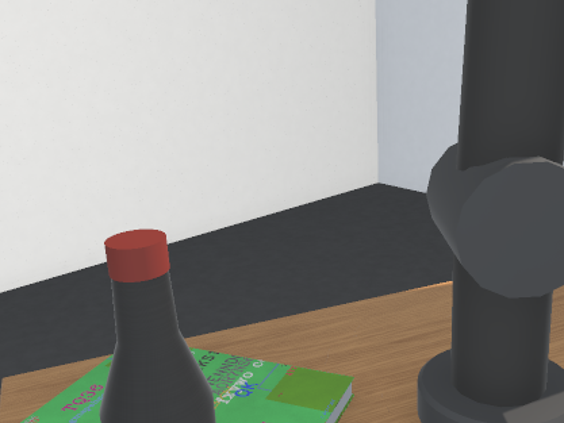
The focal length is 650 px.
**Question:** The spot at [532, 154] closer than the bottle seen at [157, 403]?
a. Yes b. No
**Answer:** b. No

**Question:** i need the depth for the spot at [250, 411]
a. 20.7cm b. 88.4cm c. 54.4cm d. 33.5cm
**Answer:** c. 54.4cm

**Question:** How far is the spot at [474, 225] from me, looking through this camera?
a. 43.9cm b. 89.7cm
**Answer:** a. 43.9cm

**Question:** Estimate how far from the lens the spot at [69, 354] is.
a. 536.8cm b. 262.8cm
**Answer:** b. 262.8cm

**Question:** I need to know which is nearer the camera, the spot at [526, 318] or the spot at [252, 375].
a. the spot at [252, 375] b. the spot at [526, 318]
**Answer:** b. the spot at [526, 318]

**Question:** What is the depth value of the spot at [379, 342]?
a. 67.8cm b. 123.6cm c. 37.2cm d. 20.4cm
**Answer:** a. 67.8cm

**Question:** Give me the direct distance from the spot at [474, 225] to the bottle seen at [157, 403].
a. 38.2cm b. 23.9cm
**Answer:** b. 23.9cm

